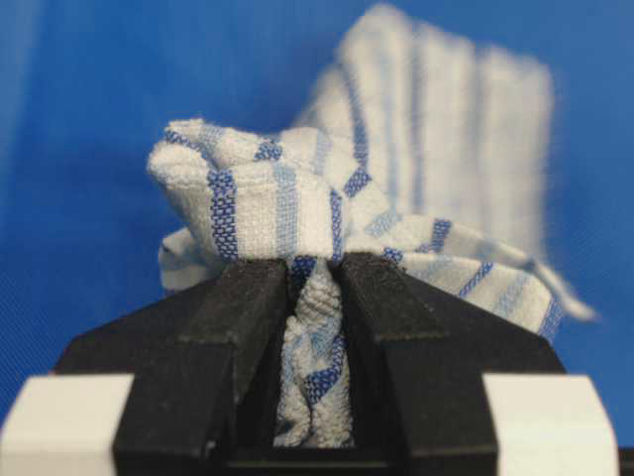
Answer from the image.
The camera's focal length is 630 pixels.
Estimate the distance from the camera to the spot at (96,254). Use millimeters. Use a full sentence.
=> From where the picture was taken, the spot at (96,254) is about 207 mm away.
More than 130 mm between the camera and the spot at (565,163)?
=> yep
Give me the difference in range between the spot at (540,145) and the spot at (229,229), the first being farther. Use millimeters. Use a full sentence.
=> From the viewpoint, the spot at (540,145) is farther than the spot at (229,229) by approximately 74 mm.
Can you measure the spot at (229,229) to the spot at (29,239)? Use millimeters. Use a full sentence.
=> Measured point to point, the spot at (229,229) and the spot at (29,239) are 107 mm apart.
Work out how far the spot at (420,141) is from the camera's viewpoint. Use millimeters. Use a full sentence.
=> The distance between the lens and the spot at (420,141) is 204 mm.
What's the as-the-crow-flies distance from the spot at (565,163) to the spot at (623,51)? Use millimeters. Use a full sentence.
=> Measured point to point, the spot at (565,163) and the spot at (623,51) are 47 mm apart.
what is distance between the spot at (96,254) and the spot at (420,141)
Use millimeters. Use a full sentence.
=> Taking depth into account, the spot at (96,254) and the spot at (420,141) are 112 mm apart.
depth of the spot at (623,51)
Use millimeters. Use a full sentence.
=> The spot at (623,51) sits 216 mm from the camera.
